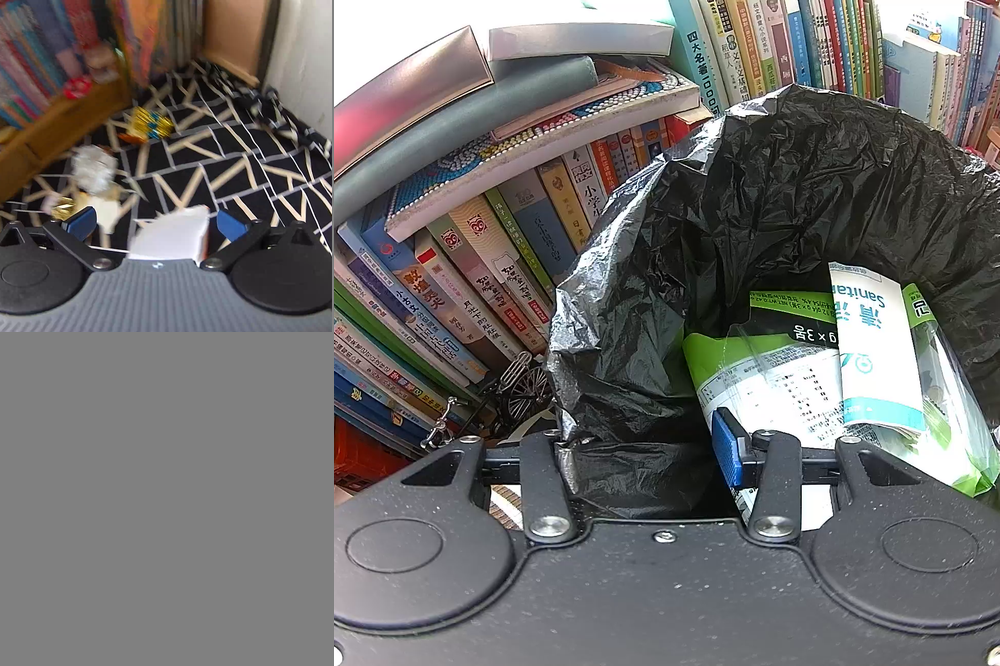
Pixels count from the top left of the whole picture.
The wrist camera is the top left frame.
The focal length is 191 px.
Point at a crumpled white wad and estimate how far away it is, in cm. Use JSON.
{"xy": [94, 171], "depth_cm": 28.6}
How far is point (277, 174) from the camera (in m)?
0.278
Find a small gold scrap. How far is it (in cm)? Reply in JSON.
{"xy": [62, 208], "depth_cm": 26.3}
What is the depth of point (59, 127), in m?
0.324
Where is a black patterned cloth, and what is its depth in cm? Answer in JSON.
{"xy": [249, 153], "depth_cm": 30.4}
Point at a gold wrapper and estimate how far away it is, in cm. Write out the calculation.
Location: (153, 125)
Edge pixels: (140, 144), (157, 112)
Size in the image = √((157 - 140)² + (144 - 112)²) = 36 px
Real size ≈ 6.6 cm
Distance from the camera = focal length × real size / size in the image = 191 × 6.6 / 36 = 35.0 cm
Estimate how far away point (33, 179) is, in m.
0.313
